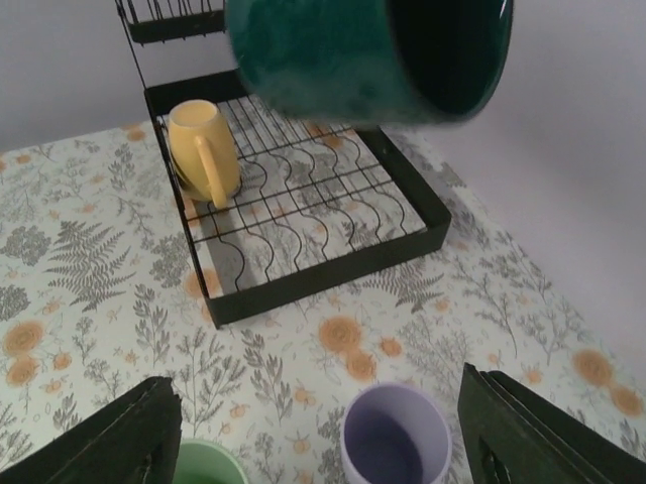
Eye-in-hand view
Hey, quick one: is the dark teal mug near x=346, y=61 or the lavender tumbler farther from the gripper's fingertips? The lavender tumbler
In this wrist camera shot, should the yellow mug near x=198, y=130 be moved to the right or to the left to line up with the gripper? Right
What is the depth of the yellow mug near x=198, y=130 relative to the dark teal mug near x=346, y=61, as seen from the camera: farther or closer? Farther
Is the yellow mug near x=198, y=130 down or up from the lavender tumbler, going by the image? Up
